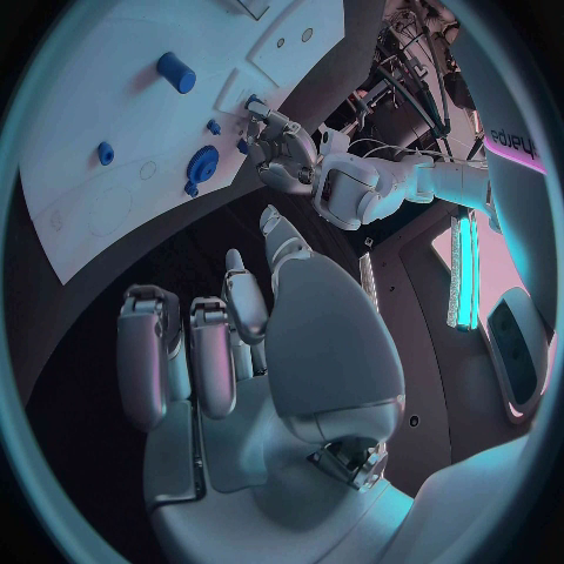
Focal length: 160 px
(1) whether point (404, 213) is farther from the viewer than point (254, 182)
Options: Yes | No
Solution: Yes
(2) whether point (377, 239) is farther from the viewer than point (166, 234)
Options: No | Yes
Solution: Yes
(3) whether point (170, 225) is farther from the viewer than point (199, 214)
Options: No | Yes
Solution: No
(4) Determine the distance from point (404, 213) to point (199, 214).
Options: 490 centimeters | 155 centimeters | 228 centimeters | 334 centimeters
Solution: 334 centimeters
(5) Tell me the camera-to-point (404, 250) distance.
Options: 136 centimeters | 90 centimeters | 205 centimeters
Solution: 205 centimeters
